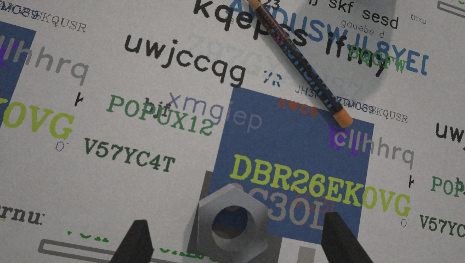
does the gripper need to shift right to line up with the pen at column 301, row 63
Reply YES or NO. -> YES
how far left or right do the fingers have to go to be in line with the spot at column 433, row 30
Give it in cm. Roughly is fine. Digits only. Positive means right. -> 16
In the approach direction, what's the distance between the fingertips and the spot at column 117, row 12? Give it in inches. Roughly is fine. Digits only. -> 3
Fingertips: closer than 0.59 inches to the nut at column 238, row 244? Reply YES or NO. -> NO
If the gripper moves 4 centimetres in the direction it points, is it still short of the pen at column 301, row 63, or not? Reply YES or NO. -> YES
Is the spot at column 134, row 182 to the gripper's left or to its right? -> left
